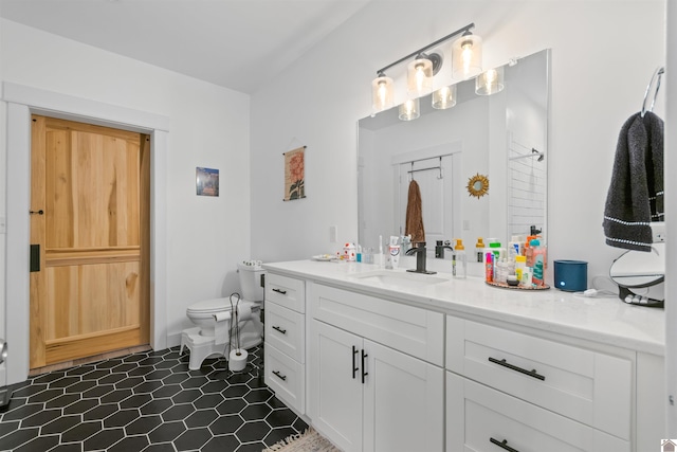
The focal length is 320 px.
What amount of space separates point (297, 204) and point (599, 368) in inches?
92.8

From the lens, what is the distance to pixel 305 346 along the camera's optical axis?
1.75 metres

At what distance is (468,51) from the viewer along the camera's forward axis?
5.16 ft

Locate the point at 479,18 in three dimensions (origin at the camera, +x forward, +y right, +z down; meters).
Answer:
(1.61, 0.70, -1.03)

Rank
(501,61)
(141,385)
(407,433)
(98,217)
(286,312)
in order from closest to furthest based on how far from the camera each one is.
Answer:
(407,433), (501,61), (286,312), (141,385), (98,217)

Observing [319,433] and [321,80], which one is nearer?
[319,433]

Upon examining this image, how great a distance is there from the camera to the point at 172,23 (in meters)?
2.37

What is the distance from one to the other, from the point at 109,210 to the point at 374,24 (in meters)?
2.69

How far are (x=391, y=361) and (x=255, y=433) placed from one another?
0.98 meters

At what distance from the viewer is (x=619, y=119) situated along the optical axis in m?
1.20

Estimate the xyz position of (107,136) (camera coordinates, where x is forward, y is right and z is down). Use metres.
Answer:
(2.87, -2.06, -0.80)

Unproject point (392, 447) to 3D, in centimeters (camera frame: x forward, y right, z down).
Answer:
(128, 22, 88)

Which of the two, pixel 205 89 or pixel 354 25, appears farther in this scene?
pixel 205 89

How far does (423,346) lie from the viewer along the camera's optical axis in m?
1.17

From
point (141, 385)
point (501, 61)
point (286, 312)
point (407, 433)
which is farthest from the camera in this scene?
point (141, 385)

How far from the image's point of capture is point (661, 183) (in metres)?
1.01

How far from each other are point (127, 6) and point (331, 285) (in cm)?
234

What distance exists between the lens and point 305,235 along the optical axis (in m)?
2.77

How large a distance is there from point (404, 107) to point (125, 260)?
9.18 feet

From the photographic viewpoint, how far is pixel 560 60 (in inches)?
53.2

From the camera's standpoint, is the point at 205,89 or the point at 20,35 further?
the point at 205,89

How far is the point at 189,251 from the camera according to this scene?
10.4 ft

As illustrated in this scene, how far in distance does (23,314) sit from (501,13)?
360 cm
